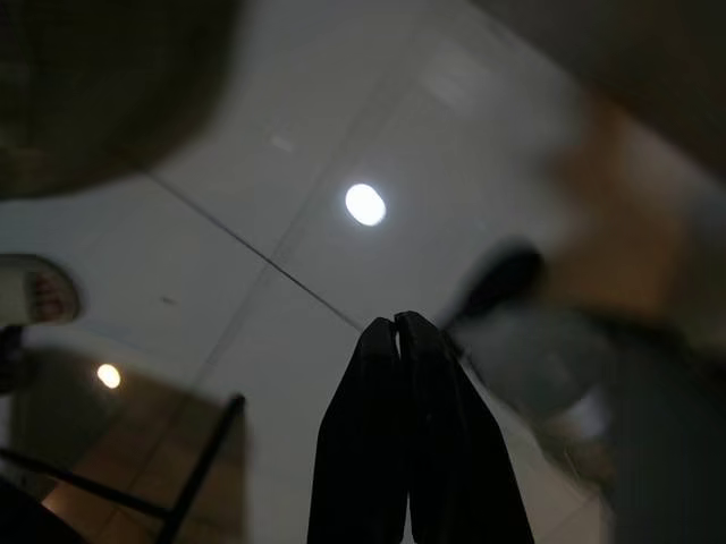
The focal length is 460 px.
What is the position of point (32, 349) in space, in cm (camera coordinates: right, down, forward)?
(-57.0, 14.2, 77.2)

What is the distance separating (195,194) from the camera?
2.138 ft

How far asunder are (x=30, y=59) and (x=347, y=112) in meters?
0.337

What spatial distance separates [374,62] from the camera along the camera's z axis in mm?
576

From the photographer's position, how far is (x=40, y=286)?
2.337ft

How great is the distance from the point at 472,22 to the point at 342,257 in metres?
0.326

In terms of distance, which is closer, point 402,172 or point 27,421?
point 402,172

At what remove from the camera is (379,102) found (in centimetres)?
58.4

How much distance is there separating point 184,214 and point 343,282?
0.822 ft

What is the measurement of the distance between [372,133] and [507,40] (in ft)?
0.621

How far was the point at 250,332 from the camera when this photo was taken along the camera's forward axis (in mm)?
674

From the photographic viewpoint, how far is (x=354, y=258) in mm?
624

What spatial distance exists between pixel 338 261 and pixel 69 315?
17.93 inches

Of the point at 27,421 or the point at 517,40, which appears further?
the point at 27,421

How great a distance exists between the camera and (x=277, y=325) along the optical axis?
2.180 feet

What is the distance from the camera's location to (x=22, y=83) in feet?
1.200

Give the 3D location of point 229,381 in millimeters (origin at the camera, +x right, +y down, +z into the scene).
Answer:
(-213, 175, 699)

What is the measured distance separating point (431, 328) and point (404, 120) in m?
0.528

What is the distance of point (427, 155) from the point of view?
1.916 ft

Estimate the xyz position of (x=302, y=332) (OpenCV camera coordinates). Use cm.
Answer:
(-9.7, 9.5, 66.0)
